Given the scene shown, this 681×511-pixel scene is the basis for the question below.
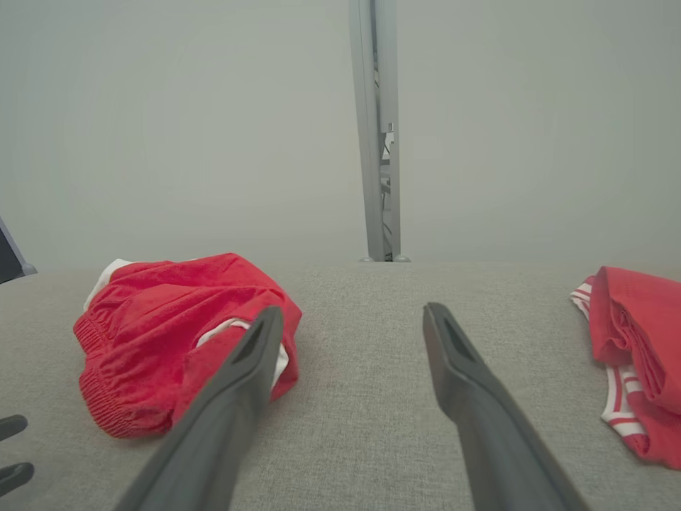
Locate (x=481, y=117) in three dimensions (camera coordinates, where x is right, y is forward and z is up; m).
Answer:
(0.237, 0.600, 0.232)

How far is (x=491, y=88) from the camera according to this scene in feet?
1.904

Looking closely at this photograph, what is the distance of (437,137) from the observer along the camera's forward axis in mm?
631

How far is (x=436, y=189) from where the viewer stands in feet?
2.193

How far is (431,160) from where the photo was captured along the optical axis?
0.649 m

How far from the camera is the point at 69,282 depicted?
1.593 feet

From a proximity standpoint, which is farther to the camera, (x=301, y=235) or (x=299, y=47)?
(x=301, y=235)

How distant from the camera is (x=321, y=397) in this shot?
0.758 ft

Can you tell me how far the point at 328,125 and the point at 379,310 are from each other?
1.471 ft

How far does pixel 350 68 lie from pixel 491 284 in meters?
0.455

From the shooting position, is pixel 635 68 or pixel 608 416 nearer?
pixel 608 416

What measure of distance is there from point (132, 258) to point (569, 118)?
0.968 m

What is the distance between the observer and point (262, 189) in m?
0.736

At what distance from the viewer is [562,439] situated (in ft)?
0.605

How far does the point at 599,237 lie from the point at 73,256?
120.6 cm

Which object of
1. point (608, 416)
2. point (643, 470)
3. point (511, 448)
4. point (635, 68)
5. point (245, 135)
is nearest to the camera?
point (511, 448)

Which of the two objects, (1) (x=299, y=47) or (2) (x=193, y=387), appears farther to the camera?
(1) (x=299, y=47)

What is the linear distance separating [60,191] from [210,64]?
1.644 ft

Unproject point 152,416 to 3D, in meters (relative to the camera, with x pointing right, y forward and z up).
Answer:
(-0.110, 0.199, -0.095)

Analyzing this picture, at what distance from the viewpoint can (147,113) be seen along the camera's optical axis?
0.721m

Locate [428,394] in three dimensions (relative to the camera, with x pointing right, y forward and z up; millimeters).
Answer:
(57, 223, -92)

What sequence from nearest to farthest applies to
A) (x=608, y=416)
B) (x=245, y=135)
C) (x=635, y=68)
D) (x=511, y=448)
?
(x=511, y=448), (x=608, y=416), (x=635, y=68), (x=245, y=135)

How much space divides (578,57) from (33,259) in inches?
51.44
